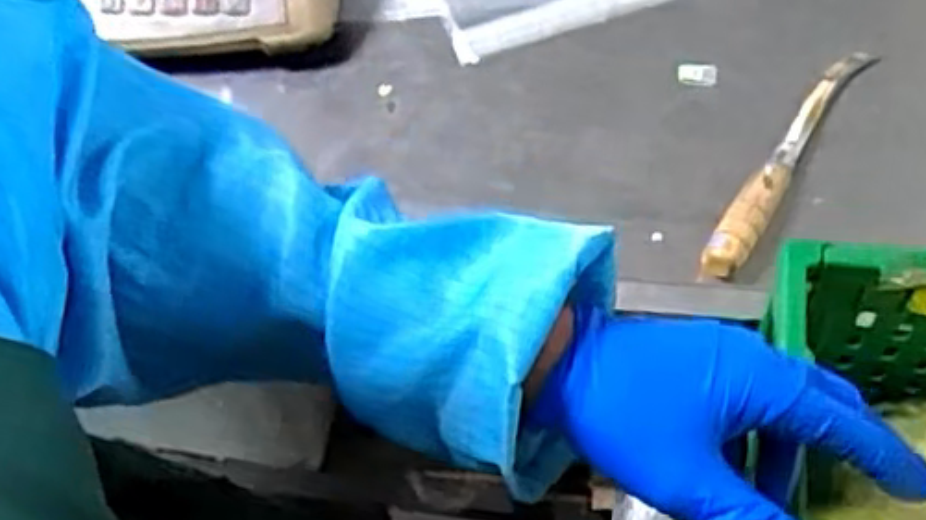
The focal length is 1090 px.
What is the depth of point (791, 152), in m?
0.671
